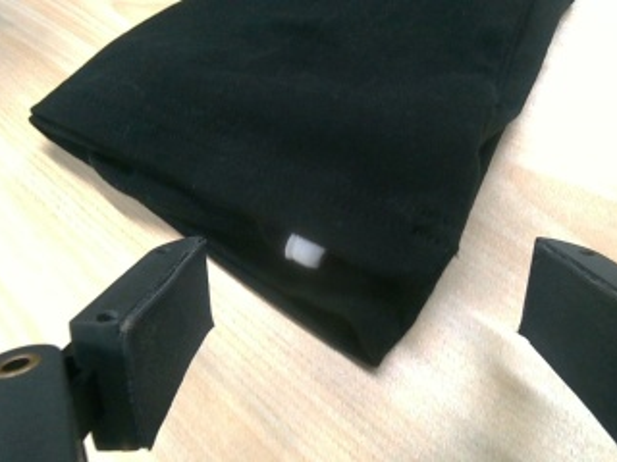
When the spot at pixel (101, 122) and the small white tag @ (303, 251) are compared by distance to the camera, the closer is the small white tag @ (303, 251).
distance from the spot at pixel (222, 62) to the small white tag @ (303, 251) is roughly 9.0 cm
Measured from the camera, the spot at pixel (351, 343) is 12.3 cm away.
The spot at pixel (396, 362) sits 12.0 cm from the camera.
